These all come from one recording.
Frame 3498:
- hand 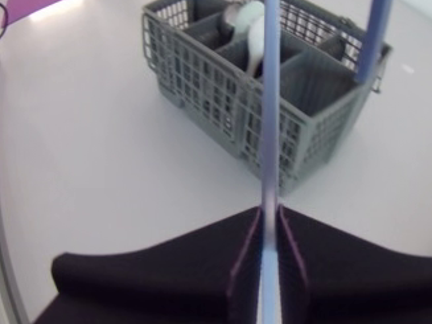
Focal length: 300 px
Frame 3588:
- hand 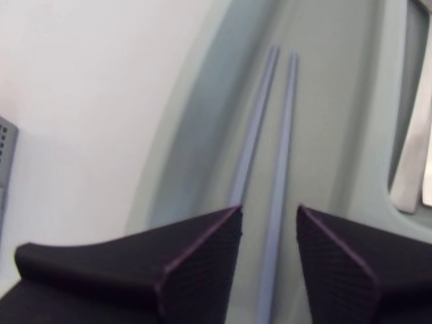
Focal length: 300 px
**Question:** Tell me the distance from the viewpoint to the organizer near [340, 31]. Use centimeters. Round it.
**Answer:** I'd estimate 17 centimetres.

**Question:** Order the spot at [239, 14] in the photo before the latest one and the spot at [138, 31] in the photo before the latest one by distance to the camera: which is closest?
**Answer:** The spot at [239, 14] in the photo before the latest one sits closer.

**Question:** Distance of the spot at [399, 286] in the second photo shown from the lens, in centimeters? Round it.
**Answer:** Maybe 4 centimetres.

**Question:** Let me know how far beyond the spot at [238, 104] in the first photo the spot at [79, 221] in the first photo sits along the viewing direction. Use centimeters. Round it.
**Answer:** 4 centimetres.

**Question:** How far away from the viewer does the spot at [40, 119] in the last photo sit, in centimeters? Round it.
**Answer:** 24 centimetres, roughly.

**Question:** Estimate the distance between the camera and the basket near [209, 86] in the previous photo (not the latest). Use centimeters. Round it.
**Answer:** The depth is 26 centimetres.

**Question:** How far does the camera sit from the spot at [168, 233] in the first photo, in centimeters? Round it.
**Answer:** Its depth is about 27 centimetres.

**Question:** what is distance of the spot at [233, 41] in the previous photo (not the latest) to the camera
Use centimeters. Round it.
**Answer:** It's 27 centimetres away.

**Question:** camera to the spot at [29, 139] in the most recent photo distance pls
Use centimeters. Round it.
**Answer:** It's about 23 centimetres away.

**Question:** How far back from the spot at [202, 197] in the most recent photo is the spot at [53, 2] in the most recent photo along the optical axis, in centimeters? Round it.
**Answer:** Estimated 16 centimetres.

